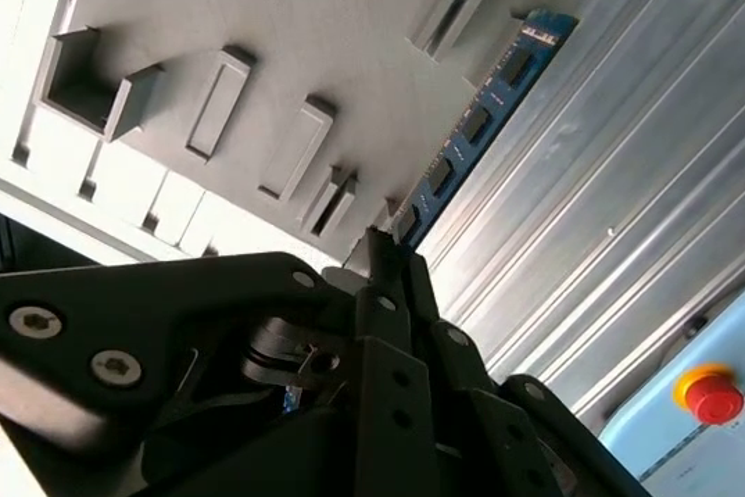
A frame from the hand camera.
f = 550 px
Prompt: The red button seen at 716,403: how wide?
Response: 0.028 metres

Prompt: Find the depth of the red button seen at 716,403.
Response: 0.321 metres

